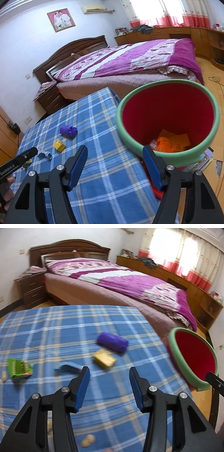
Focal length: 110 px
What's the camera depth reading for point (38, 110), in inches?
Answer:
Measured from the camera, point (38, 110) is 67.2 in away.
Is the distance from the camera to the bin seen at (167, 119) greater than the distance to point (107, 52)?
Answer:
no
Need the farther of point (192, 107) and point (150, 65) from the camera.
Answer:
When point (192, 107) and point (150, 65) are compared by camera distance, the farther is point (150, 65).
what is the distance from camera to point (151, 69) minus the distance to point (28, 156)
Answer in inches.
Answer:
How much farther point (151, 69) is than point (28, 156) from the camera: 18.3 in.
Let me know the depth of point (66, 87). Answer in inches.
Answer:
From the lens, point (66, 87) is about 55.4 in away.
